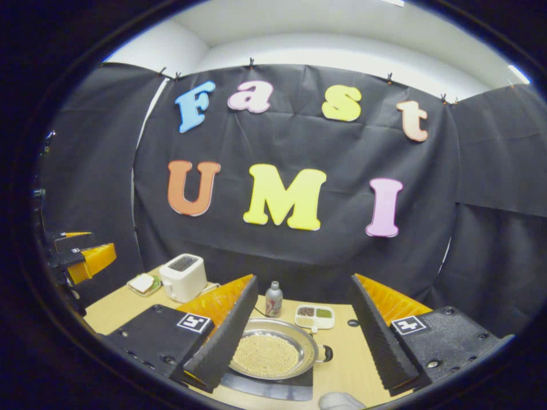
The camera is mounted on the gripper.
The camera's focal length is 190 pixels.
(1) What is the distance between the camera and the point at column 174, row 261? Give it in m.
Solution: 0.697 m
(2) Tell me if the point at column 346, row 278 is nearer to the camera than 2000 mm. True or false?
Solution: true
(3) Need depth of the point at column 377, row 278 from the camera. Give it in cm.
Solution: 75.2 cm
